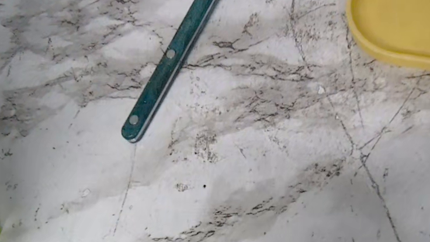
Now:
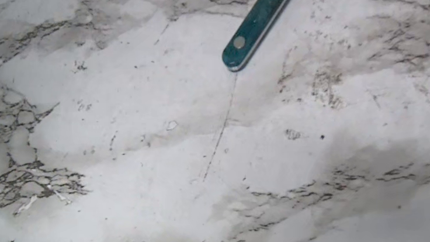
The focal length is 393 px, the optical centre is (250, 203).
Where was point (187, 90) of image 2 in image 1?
[97, 163]
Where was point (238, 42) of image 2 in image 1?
[132, 119]
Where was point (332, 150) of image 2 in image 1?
[212, 195]
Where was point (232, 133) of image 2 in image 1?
[134, 192]
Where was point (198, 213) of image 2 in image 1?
out of view
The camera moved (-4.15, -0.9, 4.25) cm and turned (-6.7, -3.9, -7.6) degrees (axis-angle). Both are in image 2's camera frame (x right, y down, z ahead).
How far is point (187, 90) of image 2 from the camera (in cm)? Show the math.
In image 1: (97, 163)
Lens distortion: small, but non-square pixels can throw off triangulation
Estimated depth ≈ 20.8 cm
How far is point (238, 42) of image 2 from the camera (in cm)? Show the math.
In image 1: (132, 119)
Lens distortion: small, but non-square pixels can throw off triangulation
Estimated depth ≈ 19.7 cm
